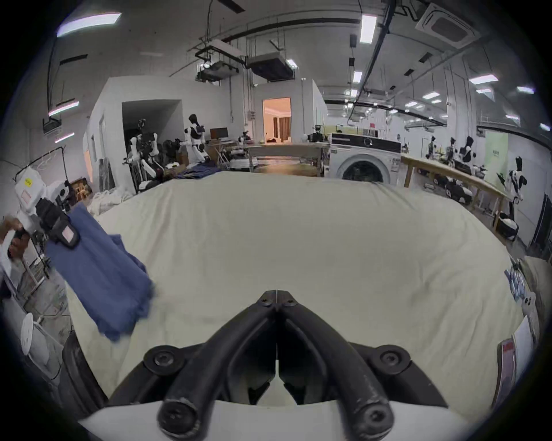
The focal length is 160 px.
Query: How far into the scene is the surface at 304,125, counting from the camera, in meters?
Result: Around 5.308 meters.
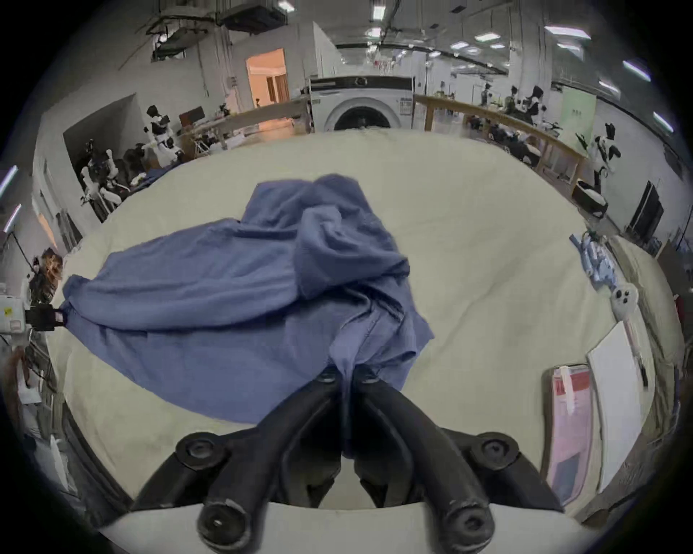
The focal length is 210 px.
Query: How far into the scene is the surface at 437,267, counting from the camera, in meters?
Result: Around 0.211 meters.
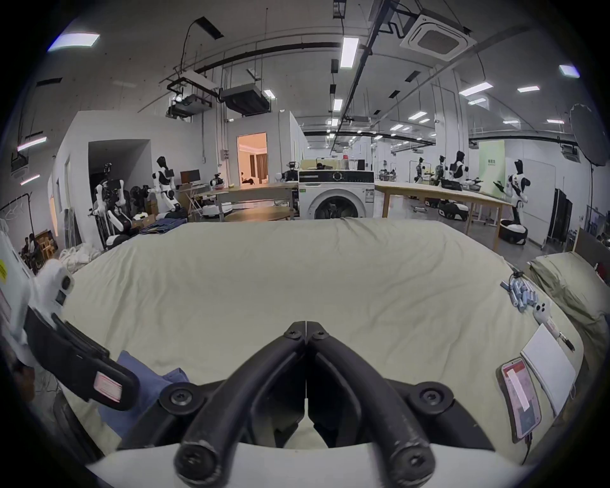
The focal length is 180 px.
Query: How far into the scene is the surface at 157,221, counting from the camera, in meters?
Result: Around 0.979 meters.
